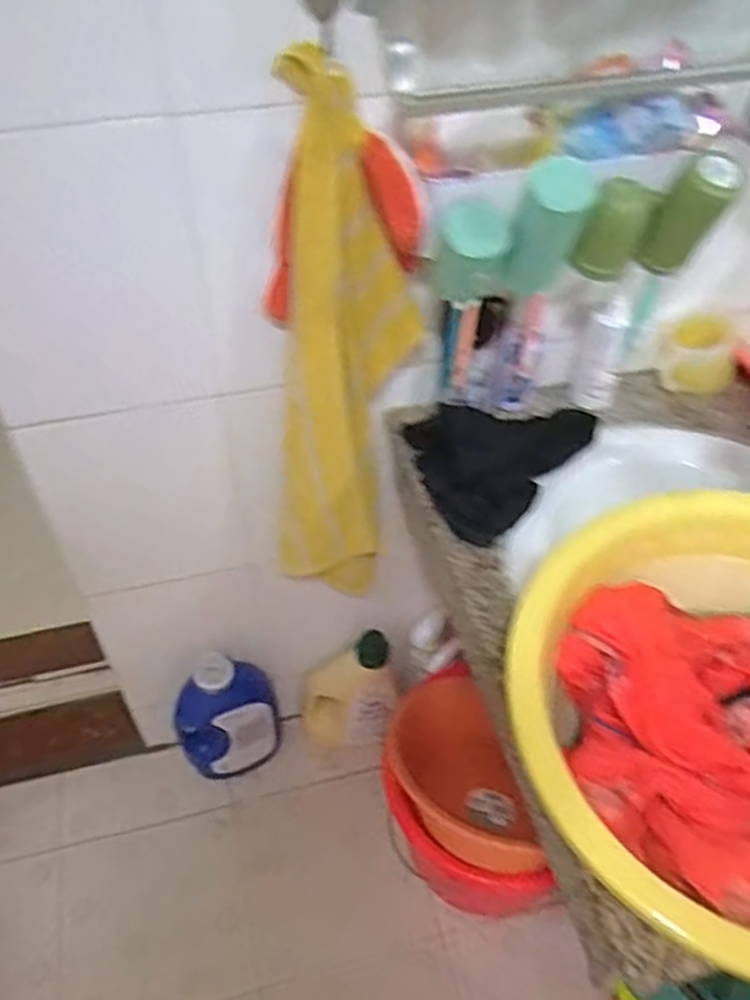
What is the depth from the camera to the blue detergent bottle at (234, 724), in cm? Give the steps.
Edges: (221, 654), (221, 780)
Actual span parallel to the image plane ≈ 22.3 cm
Span in pixels = 780 - 654 = 126 px
Focal length ≈ 800 px
Distance = focal length × actual span / span in pixels = 800 × 22.3 / 126 = 141.6 cm
